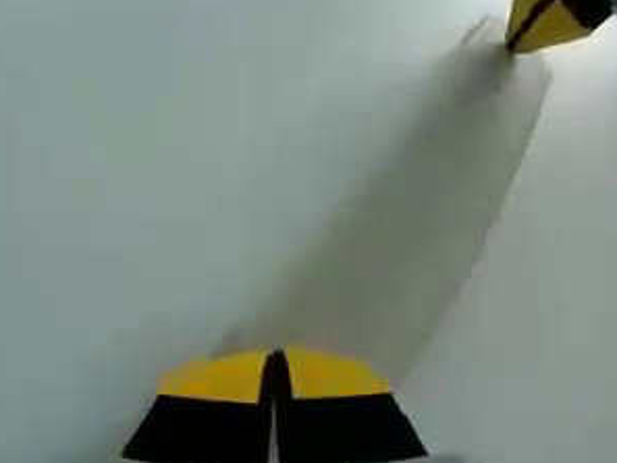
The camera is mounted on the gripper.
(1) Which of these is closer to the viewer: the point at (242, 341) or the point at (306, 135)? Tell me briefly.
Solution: That would be the point at (242, 341).
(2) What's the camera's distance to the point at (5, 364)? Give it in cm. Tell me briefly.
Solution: 13.3 centimetres, roughly.
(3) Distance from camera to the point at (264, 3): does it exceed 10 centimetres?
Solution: Yes.
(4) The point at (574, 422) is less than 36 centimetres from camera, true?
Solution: Yes.
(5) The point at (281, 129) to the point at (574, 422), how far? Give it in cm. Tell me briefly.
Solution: I get 22.1 centimetres.
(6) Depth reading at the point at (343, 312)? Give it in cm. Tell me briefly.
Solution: Close to 17.7 centimetres.
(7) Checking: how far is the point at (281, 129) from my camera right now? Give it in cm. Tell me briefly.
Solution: 19.5 centimetres or so.
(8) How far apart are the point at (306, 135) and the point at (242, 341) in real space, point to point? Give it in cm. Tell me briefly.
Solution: Approximately 9.6 centimetres.
